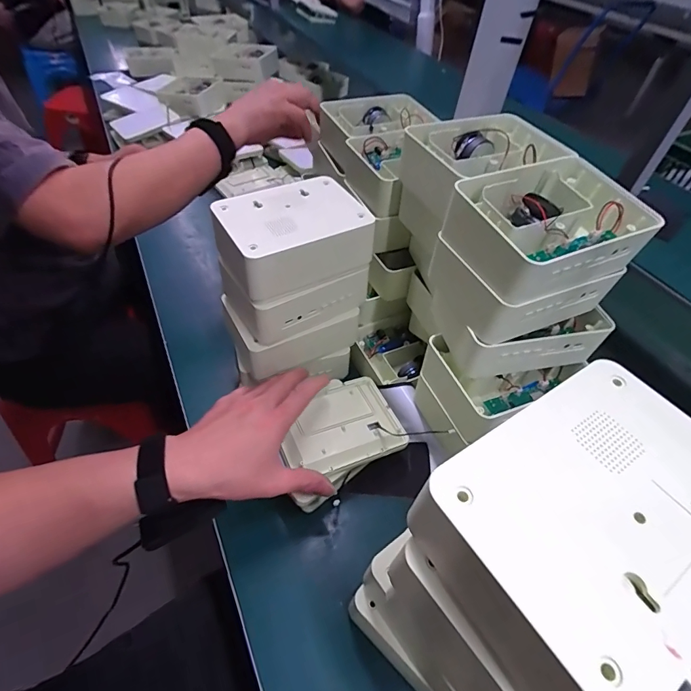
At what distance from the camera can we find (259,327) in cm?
41.4

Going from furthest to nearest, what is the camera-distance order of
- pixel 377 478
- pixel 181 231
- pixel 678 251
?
1. pixel 678 251
2. pixel 181 231
3. pixel 377 478

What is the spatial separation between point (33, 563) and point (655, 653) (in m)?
0.39

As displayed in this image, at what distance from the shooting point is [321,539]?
16.62 inches

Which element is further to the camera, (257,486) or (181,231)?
(181,231)

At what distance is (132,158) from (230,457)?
372 millimetres

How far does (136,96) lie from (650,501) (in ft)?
4.18

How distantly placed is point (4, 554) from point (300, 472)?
0.23m

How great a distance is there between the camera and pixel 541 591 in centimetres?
15.5

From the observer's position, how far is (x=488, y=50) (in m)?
0.44

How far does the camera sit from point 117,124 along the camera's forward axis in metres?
0.95

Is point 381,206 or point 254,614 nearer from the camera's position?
point 254,614

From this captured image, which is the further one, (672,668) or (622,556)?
(622,556)

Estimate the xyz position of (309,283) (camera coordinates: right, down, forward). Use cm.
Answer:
(-3.6, -6.2, 40.9)

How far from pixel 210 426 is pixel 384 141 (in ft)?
1.26

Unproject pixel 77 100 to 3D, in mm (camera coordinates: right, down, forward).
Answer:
(-1141, -1044, 1736)

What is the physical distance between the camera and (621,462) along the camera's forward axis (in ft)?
0.62

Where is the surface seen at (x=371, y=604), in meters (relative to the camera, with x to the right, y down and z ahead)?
(0.021, 0.215, 0.338)

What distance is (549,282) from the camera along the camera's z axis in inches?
12.16

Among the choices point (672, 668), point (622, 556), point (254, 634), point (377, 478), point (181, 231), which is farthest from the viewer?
point (181, 231)

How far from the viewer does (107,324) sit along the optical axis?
728 millimetres

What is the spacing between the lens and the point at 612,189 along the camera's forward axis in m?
0.35

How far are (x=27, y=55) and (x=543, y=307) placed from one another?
280.0cm
